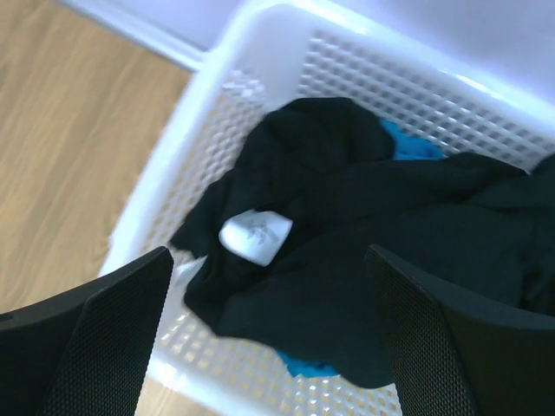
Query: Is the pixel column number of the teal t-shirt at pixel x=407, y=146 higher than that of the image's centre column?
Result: yes
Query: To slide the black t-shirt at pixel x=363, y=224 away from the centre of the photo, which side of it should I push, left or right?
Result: left
